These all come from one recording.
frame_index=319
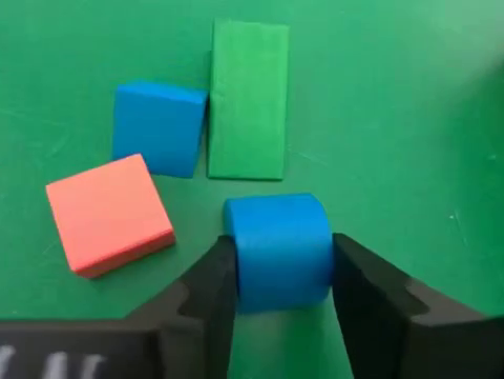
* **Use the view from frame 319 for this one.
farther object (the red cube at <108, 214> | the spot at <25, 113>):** The spot at <25, 113>
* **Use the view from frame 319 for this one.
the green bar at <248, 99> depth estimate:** 0.13 m
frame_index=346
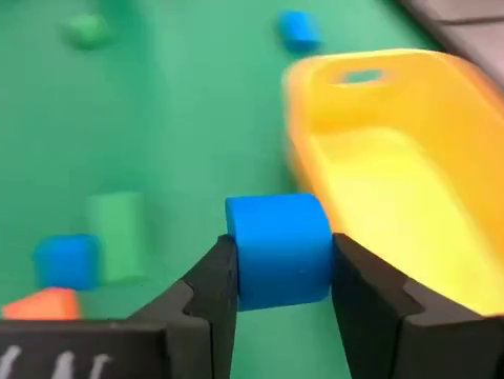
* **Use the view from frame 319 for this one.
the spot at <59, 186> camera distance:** 0.10 m
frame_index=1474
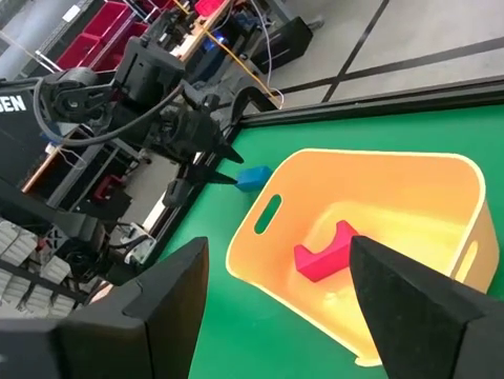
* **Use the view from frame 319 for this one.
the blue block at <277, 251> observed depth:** 0.10 m
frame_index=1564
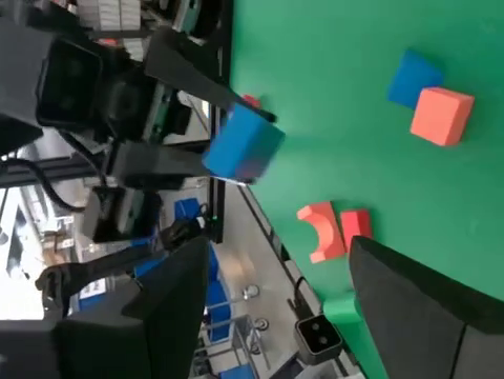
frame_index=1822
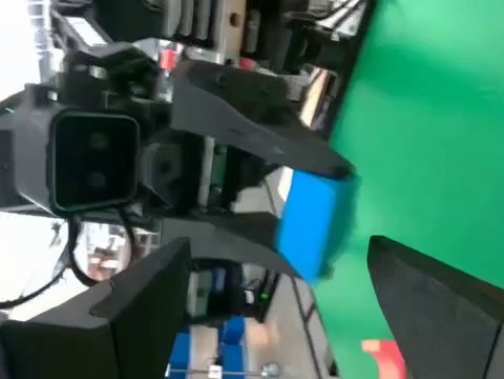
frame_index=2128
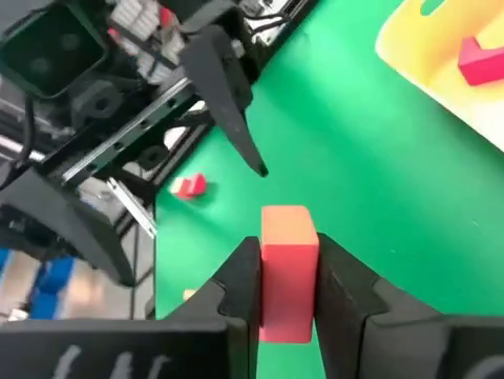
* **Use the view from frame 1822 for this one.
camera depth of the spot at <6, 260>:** 2.99 m
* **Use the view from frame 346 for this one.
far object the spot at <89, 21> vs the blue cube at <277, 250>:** The spot at <89, 21>
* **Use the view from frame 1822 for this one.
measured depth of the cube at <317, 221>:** 0.10 m
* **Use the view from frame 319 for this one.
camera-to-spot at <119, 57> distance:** 0.14 m
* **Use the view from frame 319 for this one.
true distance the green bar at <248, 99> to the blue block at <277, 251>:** 0.06 m
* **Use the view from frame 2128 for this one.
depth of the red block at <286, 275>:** 0.09 m
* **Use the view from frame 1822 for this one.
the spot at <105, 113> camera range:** 0.15 m
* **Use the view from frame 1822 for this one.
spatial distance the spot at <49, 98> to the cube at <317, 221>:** 0.12 m
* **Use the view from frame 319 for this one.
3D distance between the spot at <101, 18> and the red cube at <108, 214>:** 0.10 m
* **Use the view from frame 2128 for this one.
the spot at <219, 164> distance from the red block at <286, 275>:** 0.51 m
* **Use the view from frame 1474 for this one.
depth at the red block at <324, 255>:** 0.31 m
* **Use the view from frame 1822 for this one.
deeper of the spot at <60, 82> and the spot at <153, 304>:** The spot at <60, 82>
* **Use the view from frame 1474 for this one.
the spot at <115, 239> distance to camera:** 0.70 m
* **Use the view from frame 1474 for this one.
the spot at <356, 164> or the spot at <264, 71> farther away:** The spot at <264, 71>
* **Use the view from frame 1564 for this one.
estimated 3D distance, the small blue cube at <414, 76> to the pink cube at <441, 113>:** 0.04 m
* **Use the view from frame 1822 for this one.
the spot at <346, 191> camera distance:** 0.10 m
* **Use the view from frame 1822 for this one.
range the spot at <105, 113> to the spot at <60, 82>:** 0.02 m
